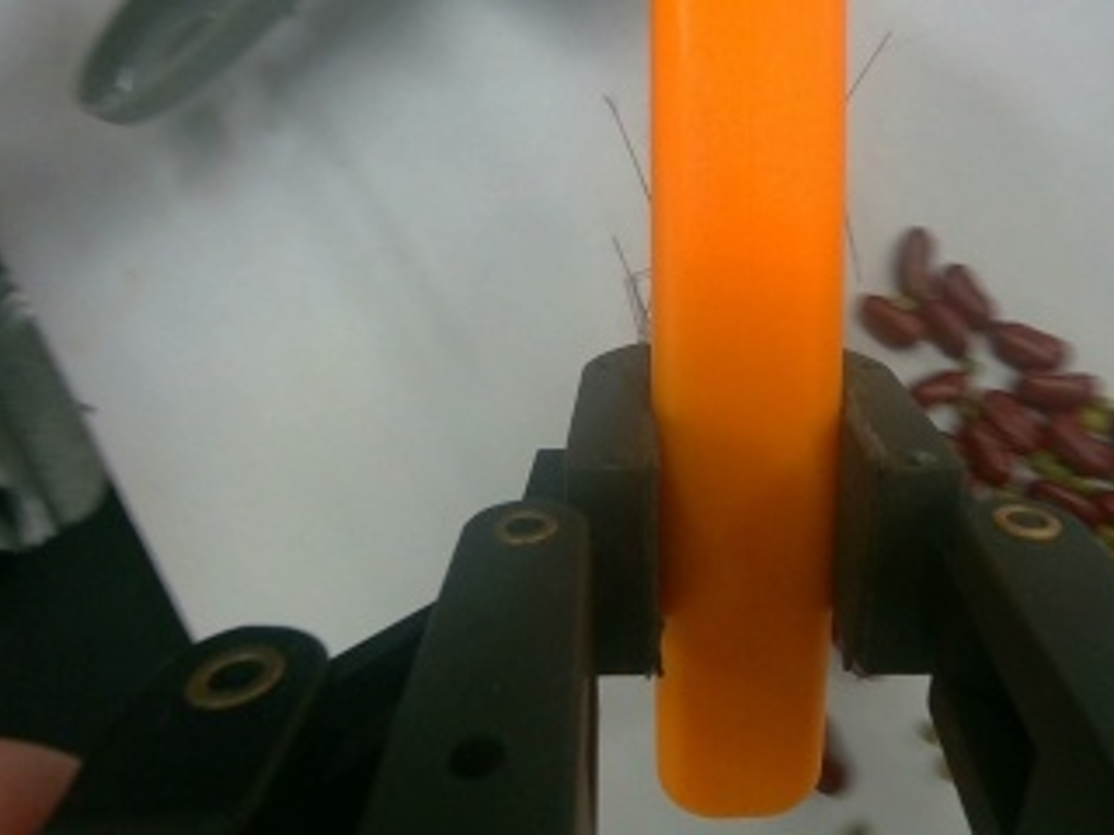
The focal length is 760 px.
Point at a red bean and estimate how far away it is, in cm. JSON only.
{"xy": [1025, 349], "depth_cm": 16.1}
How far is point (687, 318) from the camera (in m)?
0.074
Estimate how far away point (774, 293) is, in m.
0.073
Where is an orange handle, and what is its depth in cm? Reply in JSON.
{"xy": [750, 53], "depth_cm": 7.1}
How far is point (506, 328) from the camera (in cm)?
19.5
